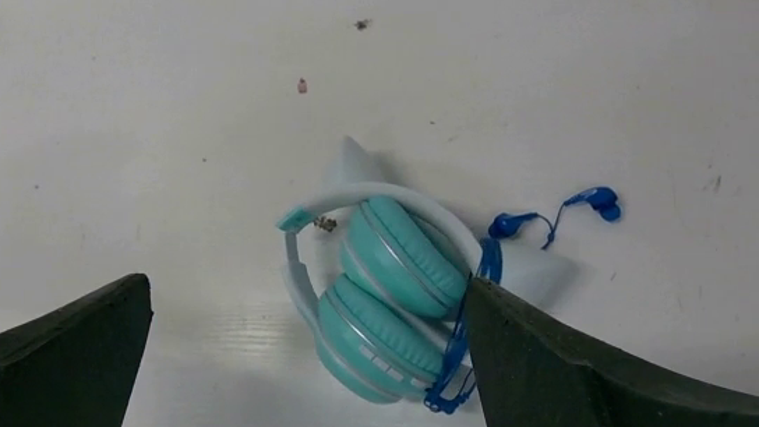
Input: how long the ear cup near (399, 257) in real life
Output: Estimated 8.3 centimetres.
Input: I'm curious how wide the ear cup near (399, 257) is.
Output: 4.8 centimetres
